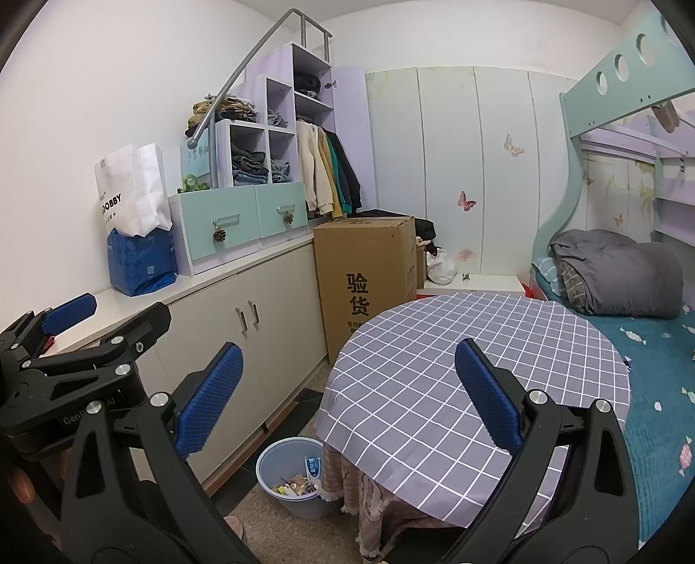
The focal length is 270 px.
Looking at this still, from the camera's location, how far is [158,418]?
5.5 centimetres

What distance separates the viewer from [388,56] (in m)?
1.48

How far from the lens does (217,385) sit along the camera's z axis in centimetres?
8.5

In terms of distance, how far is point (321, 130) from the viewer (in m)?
1.44

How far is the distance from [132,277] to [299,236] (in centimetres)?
87.6

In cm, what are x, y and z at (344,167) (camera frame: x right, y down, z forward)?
(-2.8, -60.5, 154.6)

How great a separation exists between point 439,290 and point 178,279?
1.35 meters

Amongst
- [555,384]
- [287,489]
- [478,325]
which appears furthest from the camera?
[287,489]

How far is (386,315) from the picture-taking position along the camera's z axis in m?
0.61

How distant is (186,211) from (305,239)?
2.046 ft

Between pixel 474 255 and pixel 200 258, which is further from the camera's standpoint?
pixel 474 255

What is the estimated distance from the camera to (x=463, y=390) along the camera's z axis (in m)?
0.34

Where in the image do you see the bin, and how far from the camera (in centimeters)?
(288, 483), 72.1 centimeters

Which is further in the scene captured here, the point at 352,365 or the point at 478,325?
the point at 478,325

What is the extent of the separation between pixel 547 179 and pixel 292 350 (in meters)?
1.84

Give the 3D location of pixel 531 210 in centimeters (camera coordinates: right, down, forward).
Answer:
(119.2, -37.8, 143.7)

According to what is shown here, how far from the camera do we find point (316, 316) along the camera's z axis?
55.58 inches

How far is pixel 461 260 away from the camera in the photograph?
1.72 metres
